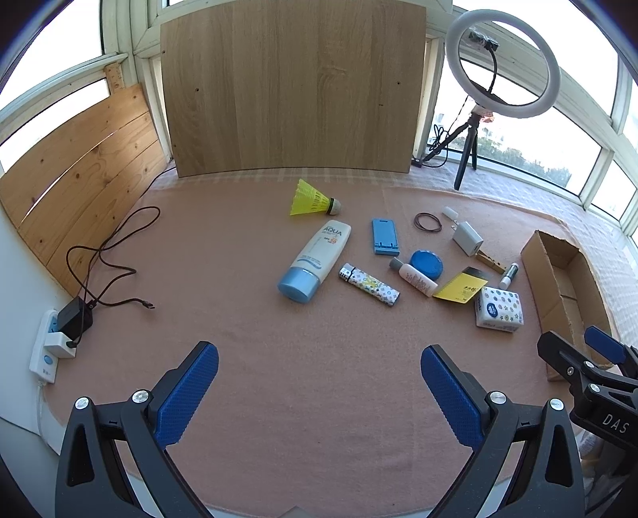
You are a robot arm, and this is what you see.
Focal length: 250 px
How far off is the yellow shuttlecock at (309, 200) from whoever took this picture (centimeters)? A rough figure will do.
37 centimeters.
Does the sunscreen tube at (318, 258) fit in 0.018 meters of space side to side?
No.
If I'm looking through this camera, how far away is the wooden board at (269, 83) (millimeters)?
372 millimeters.
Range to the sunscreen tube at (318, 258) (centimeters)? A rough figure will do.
31 centimeters.
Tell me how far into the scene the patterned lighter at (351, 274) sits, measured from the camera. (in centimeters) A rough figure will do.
31 centimeters.
